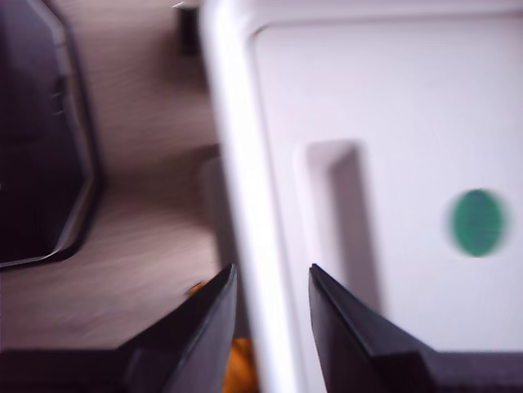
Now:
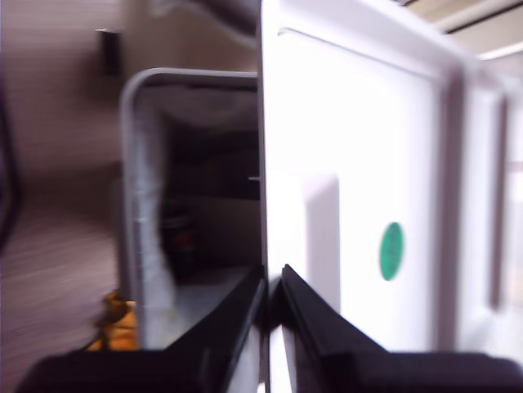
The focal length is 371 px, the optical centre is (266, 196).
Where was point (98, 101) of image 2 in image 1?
[176, 82]
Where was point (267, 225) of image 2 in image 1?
moved
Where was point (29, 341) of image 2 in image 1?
[113, 330]
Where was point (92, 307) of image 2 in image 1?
[176, 299]
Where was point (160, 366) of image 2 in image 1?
on the gripper
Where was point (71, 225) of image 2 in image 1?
[152, 212]
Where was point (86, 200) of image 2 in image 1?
[166, 186]
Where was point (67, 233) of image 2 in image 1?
[148, 220]
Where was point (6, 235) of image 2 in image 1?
[90, 221]
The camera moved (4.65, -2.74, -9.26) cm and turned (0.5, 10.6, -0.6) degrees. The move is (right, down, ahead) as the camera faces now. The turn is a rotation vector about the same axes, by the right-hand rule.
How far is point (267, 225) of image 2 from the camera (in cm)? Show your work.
Same point in image 1: it moved, so can't triangulate
Depth ≈ 12.2 cm
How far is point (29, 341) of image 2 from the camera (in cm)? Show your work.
Same point in image 1: (113, 330)
Lens distortion: small
Without the rotation = (113, 330) rotated by (-0.5, -10.6, 0.6) degrees = (23, 346)
Shift in x = 23 - 29 = -6 px, too small to triangulate
Depth ≈ 84.5 cm
